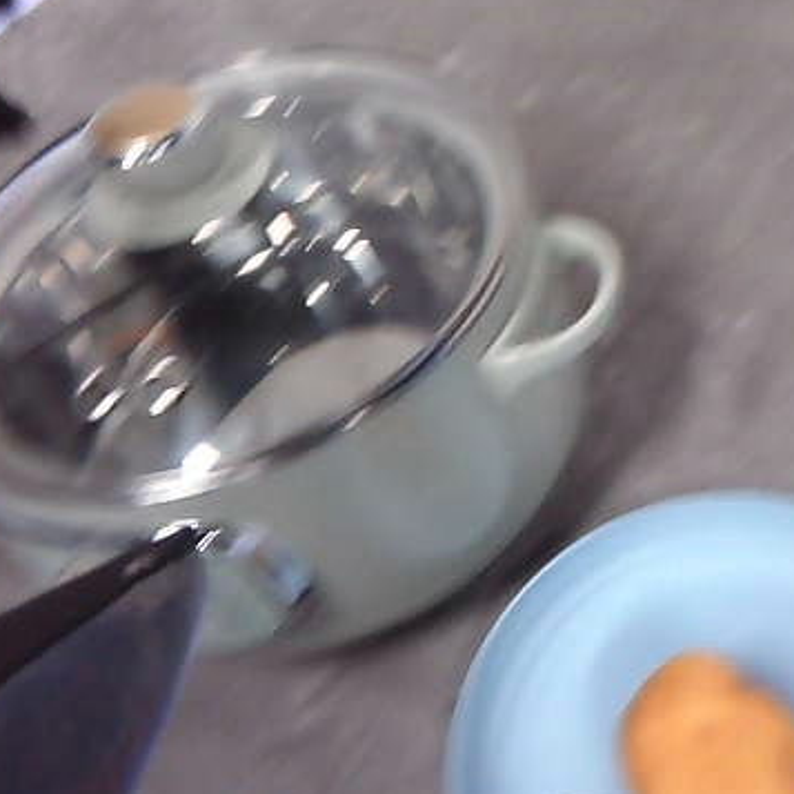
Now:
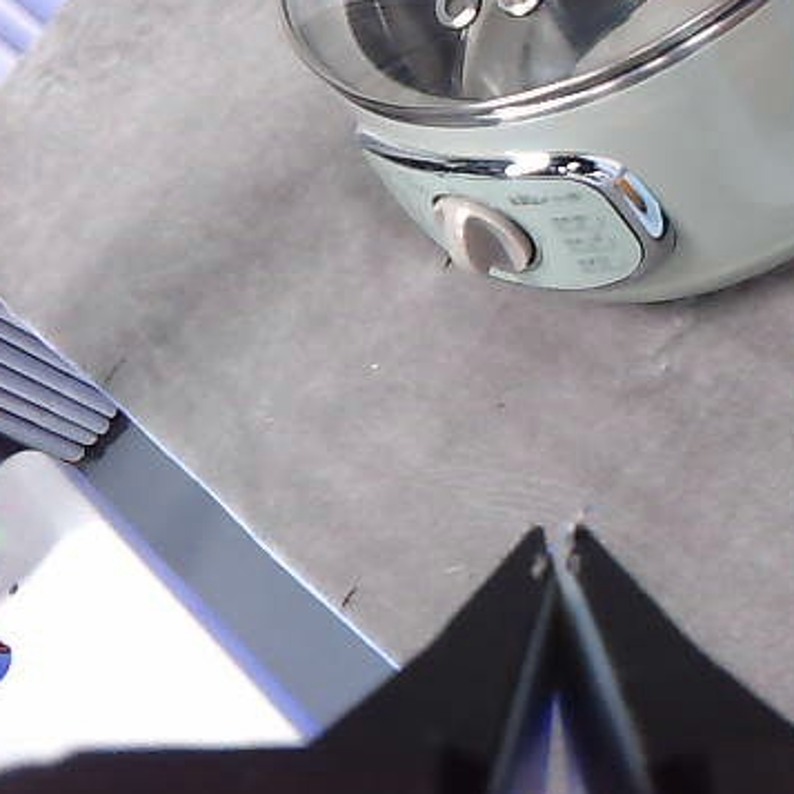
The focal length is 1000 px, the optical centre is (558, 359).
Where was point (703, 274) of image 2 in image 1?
[345, 629]
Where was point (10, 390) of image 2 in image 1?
out of view
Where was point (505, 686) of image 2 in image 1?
on the gripper
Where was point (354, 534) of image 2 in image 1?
out of view
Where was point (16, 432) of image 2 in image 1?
out of view
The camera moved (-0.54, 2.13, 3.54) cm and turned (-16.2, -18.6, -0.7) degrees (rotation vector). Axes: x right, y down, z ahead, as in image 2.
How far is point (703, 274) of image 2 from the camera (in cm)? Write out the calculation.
Same point in image 1: (345, 629)
Lens distortion: small
Corrected for the turn = (345, 629) rotated by (16.2, 18.6, 0.7) degrees = (676, 335)
Parallax in y = 335 − 274 = 61 px
Pixels from centre = 335 − 359 = -24 px
Depth = (focal length × move down − pixels from centre × move ahead) ÷ parallax = (1000 × 2.13 − (-24) × 3.54) ÷ 61 = (2130 − (-84.96)) ÷ 61 = 2214.96 ÷ 61 = 36.3 cm
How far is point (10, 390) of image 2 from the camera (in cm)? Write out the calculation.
Same point in image 1: out of view, so can't triangulate
Depth ≈ 151.4 cm
